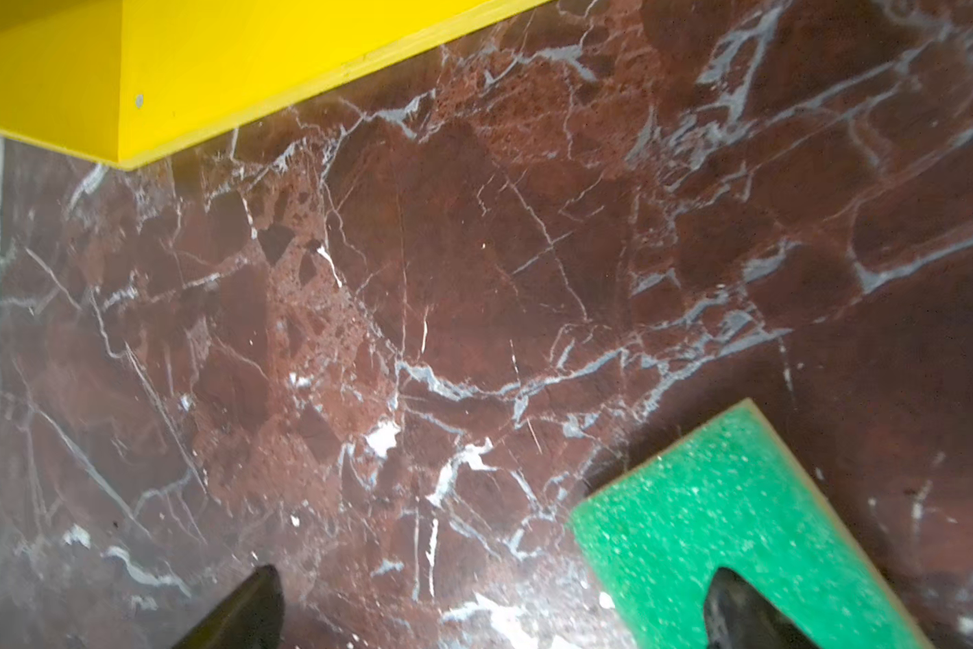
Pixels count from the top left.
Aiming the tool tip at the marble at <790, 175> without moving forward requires 9.6 centimetres to the right and 6.1 centimetres up.
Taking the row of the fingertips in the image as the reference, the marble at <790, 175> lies above it.
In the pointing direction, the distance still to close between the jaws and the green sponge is 3.7 centimetres.
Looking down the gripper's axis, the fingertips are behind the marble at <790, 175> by 9.1 centimetres.
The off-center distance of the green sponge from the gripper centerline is 6.9 centimetres to the right.
